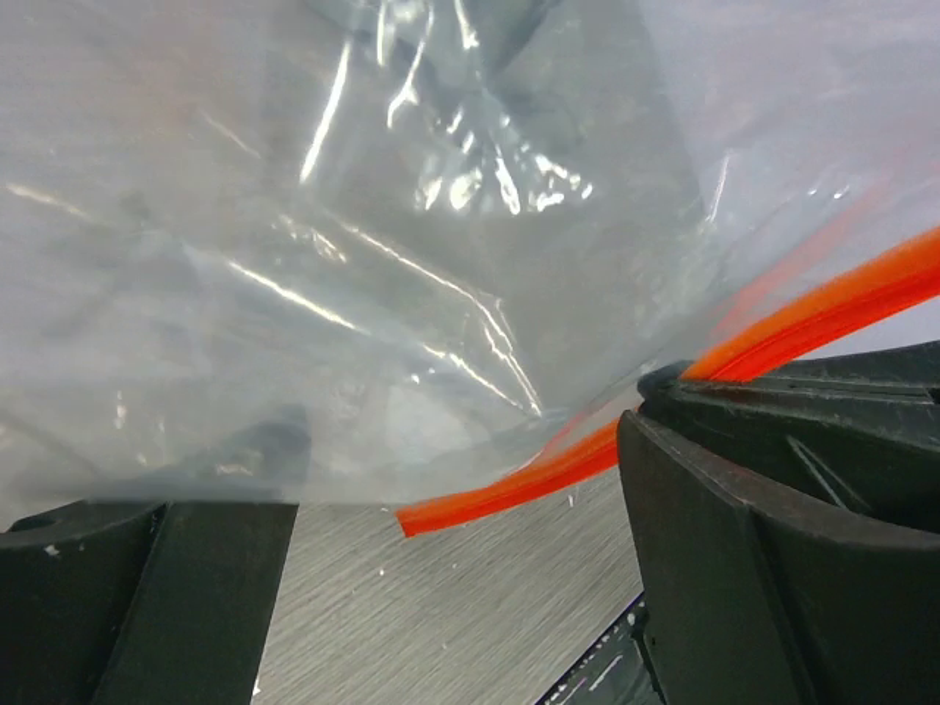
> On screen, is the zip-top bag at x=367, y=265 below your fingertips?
no
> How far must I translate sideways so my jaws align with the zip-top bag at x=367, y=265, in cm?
left: 5.9
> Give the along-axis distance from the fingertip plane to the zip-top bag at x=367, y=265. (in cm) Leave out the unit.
17.5
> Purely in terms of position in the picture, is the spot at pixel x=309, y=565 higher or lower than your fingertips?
lower
